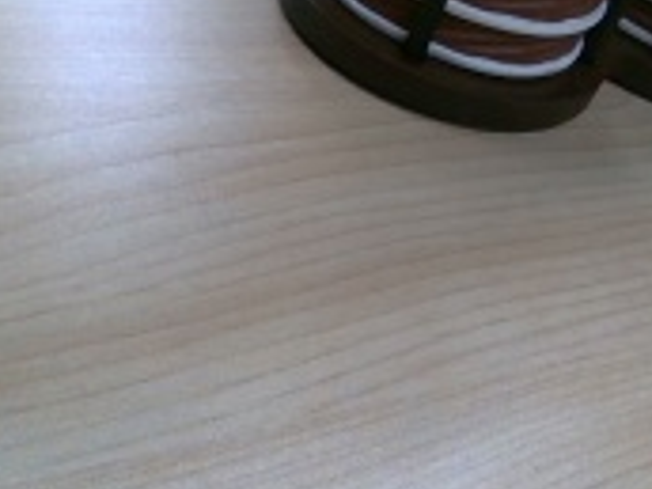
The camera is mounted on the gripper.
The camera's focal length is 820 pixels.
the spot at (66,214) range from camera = 17 cm
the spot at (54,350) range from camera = 14 cm
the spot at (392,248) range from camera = 19 cm
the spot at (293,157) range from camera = 20 cm
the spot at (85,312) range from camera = 15 cm
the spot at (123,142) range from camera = 19 cm
